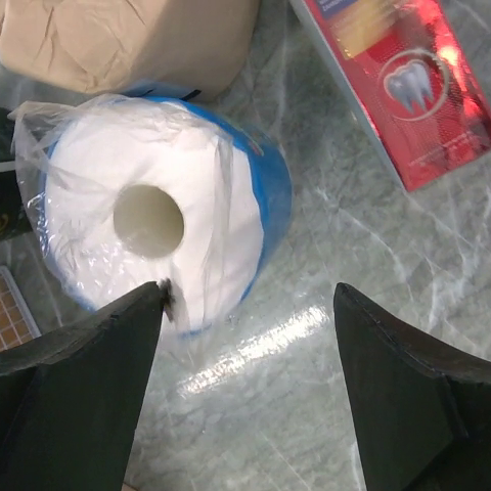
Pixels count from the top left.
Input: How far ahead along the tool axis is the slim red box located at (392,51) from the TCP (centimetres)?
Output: 12.4 centimetres
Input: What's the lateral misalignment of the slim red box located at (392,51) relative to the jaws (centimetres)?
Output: 7.1 centimetres right
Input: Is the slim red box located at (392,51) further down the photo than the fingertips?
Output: no
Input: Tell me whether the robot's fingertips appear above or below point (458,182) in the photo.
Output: below
